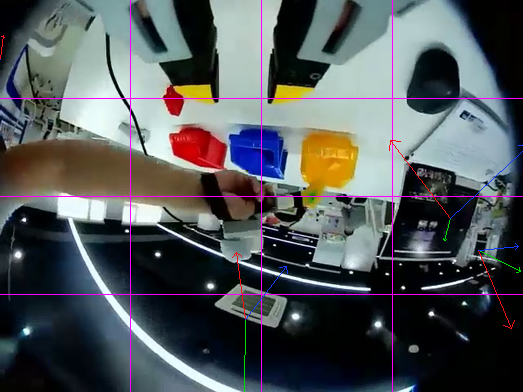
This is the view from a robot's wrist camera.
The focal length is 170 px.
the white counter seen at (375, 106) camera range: 0.18 m
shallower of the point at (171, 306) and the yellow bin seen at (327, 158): the yellow bin seen at (327, 158)
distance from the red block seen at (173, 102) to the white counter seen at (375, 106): 0.32 m
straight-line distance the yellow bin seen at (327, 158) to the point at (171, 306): 2.58 m
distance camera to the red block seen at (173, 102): 0.26 m
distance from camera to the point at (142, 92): 0.26 m
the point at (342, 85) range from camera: 0.17 m
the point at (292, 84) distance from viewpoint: 0.08 m
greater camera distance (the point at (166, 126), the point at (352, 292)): the point at (352, 292)
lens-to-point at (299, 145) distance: 0.42 m
